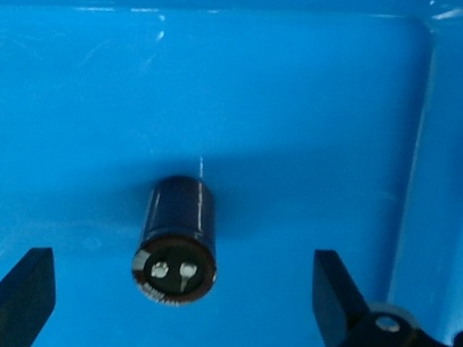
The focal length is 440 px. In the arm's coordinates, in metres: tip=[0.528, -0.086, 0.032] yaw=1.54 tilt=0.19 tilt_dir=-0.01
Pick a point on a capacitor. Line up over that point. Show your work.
Capacitor: pixel (176, 240)
Spot straight below the gripper: (183, 274)
Error right in the image: about -0.001 m
Error up in the image: about 0.021 m
Image right, in the arm's axes = (cos(yaw), sin(yaw)) = (cos(1.54), sin(1.54)) = (0.031, 1.000)
Image up, in the arm's axes = (-sin(yaw), cos(yaw)) = (-1.000, 0.031)
Move = error right * image right + error up * image up = -0.001 * (0.031, 1.000) + 0.021 * (-1.000, 0.031) = (-0.021, 0.000) m
Goal = tip + move = (0.528, -0.086) + (-0.021, 0.000) = (0.507, -0.086) m
Distance to move = sqrt((-0.021)^2 + 0.000^2) = 0.021 m
Already lined up (within 0.02 m)? 0.021 >= 0.02, so no
